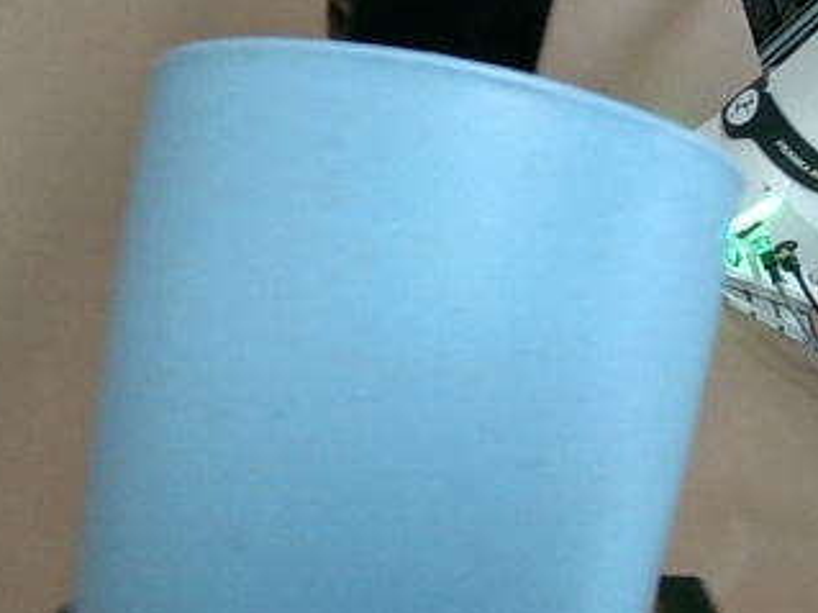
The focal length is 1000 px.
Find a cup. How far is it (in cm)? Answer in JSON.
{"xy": [391, 450], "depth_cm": 9.6}
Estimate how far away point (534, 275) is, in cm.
9.8
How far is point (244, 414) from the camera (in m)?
0.098
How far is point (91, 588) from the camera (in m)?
0.113
